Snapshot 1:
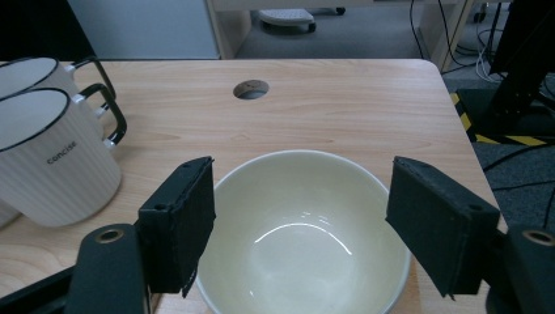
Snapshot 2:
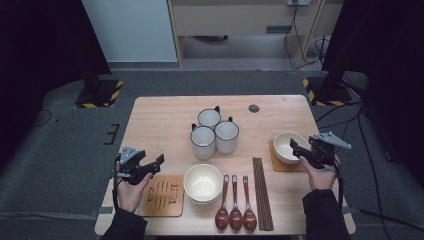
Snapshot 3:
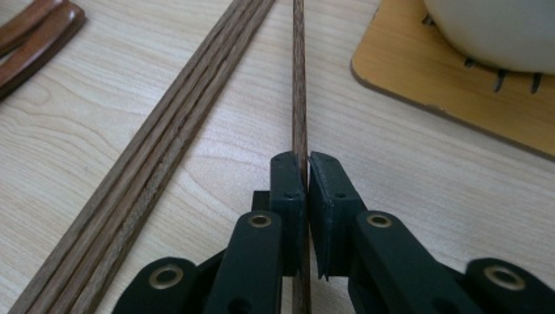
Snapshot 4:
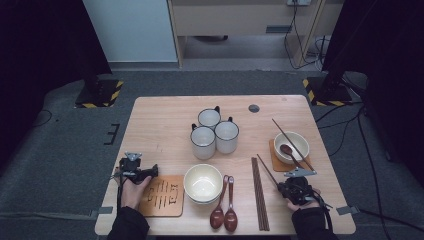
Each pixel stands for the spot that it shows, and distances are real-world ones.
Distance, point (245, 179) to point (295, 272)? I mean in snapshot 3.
0.056 m
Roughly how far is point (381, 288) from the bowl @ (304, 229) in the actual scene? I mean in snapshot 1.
0.075 m
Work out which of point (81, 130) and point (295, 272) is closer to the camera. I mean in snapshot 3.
point (295, 272)
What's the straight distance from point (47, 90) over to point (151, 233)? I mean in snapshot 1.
0.258 m
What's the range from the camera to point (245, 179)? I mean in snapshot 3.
0.127 m
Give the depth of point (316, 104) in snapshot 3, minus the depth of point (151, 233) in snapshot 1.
0.072 m
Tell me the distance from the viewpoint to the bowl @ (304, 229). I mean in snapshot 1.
0.214 m
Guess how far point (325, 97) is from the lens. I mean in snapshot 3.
0.139 m
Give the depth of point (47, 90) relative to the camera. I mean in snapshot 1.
0.245 m
